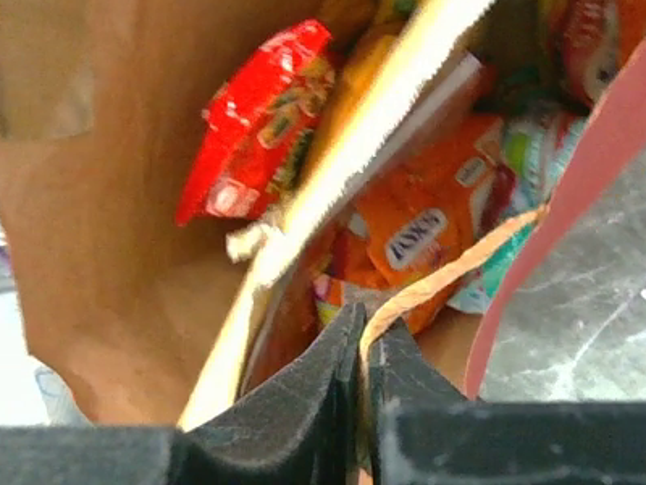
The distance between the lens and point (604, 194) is 0.390 meters.
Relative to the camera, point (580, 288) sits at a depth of 0.403 meters.
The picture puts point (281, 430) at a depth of 0.078 meters.
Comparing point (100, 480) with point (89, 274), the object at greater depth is point (89, 274).
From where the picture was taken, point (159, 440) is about 0.035 meters away.
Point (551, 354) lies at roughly 0.416 meters from the camera.
